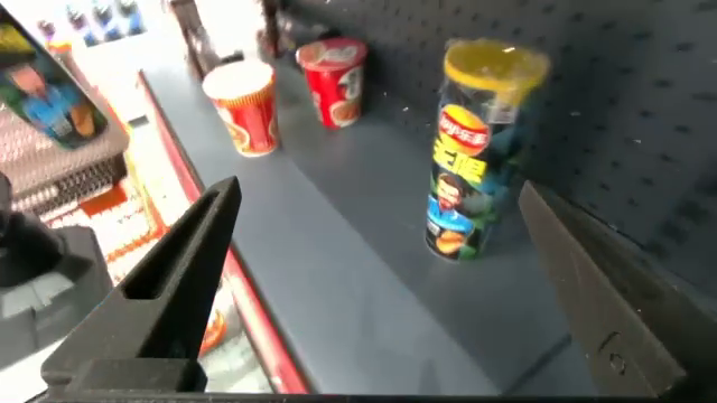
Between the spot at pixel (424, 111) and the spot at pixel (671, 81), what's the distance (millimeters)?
Approx. 284 mm

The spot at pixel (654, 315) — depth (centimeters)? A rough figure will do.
Approx. 7 cm

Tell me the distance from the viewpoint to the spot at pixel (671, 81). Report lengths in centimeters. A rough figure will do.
Approx. 26 cm

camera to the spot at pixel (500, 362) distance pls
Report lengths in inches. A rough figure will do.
Approx. 13 in

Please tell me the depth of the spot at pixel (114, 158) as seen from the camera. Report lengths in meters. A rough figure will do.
Approx. 0.67 m

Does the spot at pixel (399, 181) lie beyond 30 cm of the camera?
Yes

